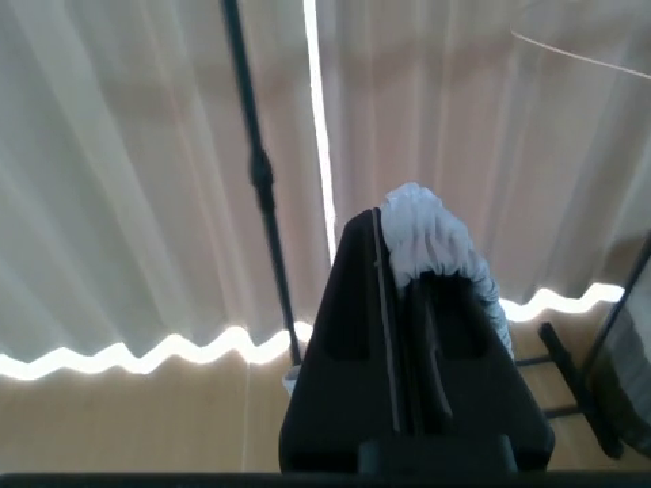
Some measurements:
1. Okay, pixel (76, 308) versus pixel (90, 33): which one's closer to the camera?
pixel (90, 33)
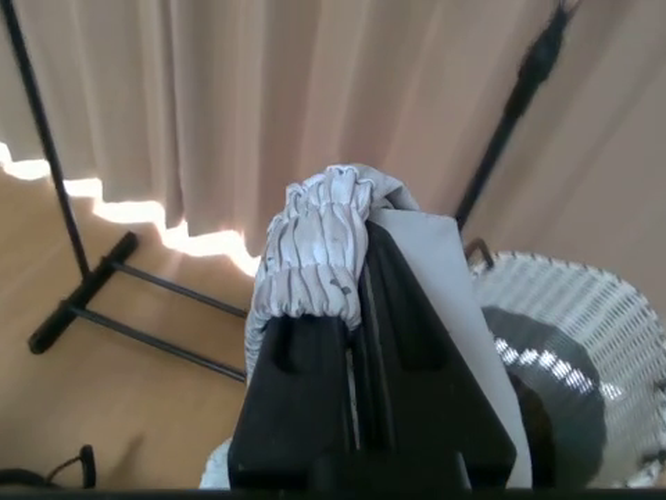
2. Okay, pixel (249, 77) versus pixel (237, 159): which one's closer to the camera?
pixel (249, 77)
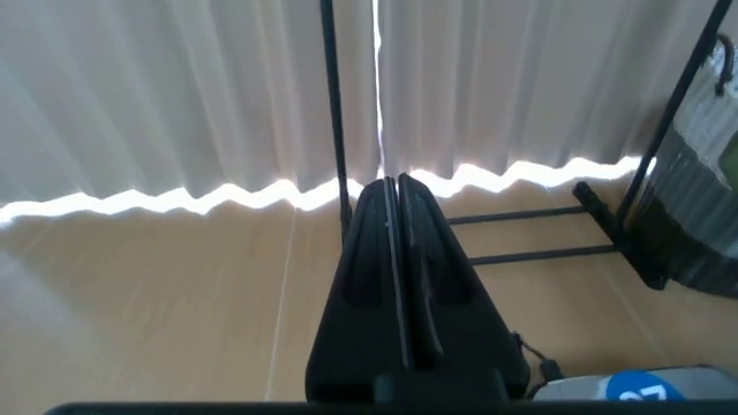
3. Okay, pixel (303, 88) versus pixel (230, 214): which one's closer to the camera?
pixel (303, 88)
